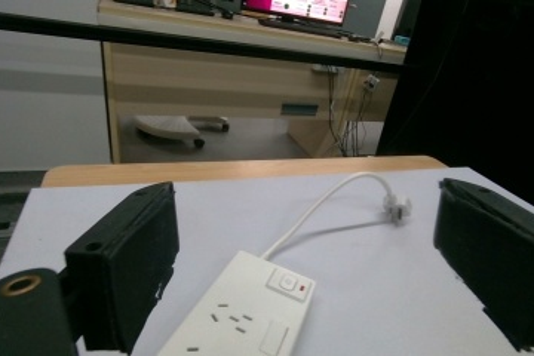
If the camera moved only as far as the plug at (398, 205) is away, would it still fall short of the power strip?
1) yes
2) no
2
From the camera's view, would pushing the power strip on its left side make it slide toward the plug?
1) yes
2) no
1
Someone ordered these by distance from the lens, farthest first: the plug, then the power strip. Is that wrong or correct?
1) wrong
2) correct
2
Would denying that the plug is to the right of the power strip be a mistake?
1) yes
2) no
1
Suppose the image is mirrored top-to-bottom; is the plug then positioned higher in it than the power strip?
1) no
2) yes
1
